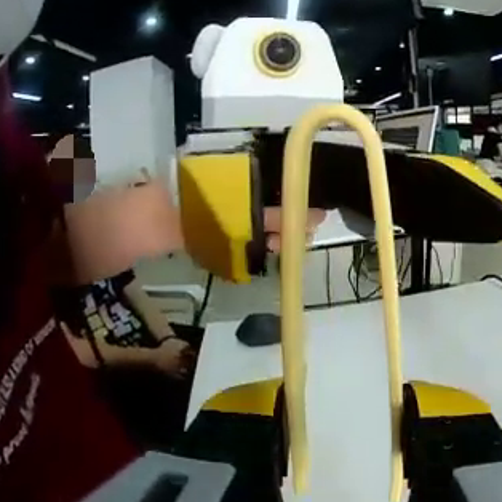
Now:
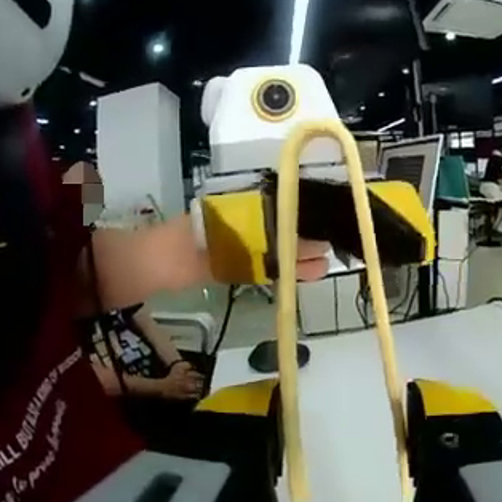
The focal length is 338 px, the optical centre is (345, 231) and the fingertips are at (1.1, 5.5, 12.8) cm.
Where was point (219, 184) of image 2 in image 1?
[205, 142]
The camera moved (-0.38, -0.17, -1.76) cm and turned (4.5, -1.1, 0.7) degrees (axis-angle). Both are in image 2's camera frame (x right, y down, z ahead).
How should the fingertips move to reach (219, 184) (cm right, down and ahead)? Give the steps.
Match in image 1: (205, 142)
Lens distortion: too large to triangulate
Depth ≈ 17.8 cm
Right of the camera ≈ -7.0 cm
Down from the camera ≈ -2.6 cm
From the fingertips = (right, down, depth) - fingertips = (-7.0, -2.6, 17.8) - (1.1, 5.5, 12.8) = (-8.1, -8.1, 5.0) cm
Between the fingers? no
